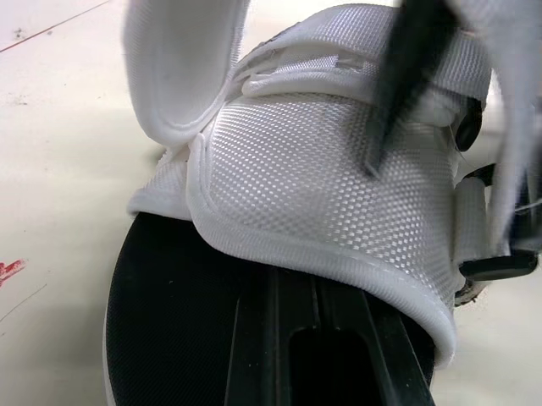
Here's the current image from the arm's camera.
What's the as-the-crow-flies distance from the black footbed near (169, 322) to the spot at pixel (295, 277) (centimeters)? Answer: 3.5 cm.
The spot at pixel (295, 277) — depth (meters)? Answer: 0.063 m.
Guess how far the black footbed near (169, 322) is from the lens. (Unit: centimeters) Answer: 7.7 cm.
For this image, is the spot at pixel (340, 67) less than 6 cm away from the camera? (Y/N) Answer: N.
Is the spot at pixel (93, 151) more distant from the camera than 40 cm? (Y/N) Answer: N.
